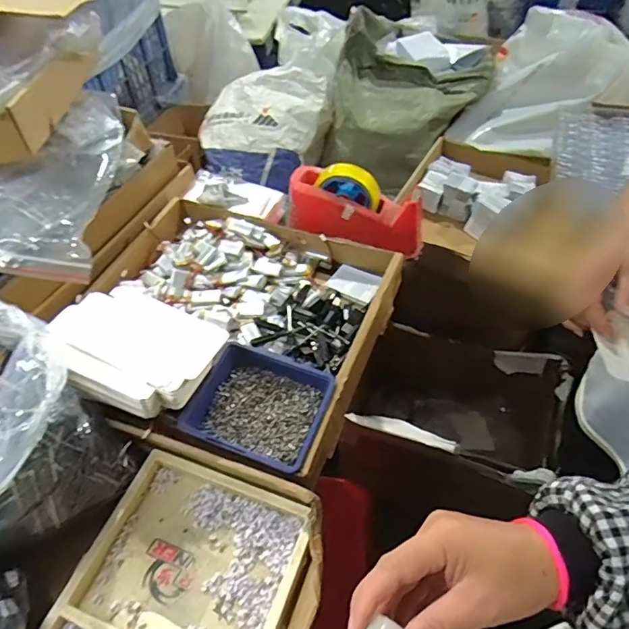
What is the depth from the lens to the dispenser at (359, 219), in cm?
72.2
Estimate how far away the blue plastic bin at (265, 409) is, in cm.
55.3
